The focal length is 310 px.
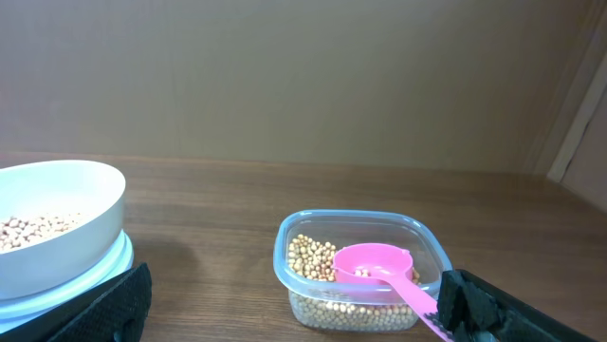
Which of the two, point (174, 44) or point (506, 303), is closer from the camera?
point (506, 303)

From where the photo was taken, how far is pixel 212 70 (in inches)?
21.85

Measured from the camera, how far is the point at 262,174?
1.894 ft

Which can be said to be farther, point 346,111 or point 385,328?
point 346,111

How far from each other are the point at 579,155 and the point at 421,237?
1.616ft

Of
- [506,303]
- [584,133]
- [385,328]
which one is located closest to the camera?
[506,303]

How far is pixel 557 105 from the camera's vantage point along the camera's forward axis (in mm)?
585

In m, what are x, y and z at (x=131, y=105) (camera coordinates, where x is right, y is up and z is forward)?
(-0.322, 0.123, 0.582)

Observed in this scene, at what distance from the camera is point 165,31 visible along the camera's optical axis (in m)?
0.526

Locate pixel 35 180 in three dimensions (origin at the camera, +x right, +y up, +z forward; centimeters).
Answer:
(-29.6, -1.2, 34.1)

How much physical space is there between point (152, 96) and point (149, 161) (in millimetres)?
126

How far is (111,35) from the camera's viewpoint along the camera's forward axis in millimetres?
528

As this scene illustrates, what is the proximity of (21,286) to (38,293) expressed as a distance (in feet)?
0.062

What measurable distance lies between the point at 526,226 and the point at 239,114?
0.517 metres

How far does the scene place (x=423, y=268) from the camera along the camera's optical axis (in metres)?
0.308

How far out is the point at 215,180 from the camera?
0.548 m

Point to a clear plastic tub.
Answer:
(356, 218)

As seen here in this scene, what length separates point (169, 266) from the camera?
352 millimetres
